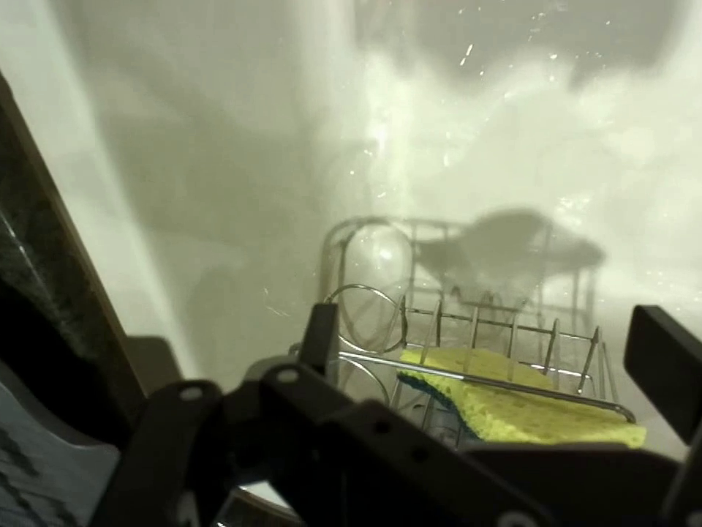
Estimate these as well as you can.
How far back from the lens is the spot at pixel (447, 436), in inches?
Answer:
Close to 13.0 inches.
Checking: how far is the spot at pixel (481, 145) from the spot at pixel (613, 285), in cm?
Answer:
Roughly 13.8 centimeters in a straight line.
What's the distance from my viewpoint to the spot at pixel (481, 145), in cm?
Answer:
Roughly 34.5 centimeters.
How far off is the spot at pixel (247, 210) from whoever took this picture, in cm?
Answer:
It's about 31.6 centimeters away.
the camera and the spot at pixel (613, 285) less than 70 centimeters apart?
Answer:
yes
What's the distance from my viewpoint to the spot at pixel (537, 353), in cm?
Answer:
Looks like 37.9 centimeters.
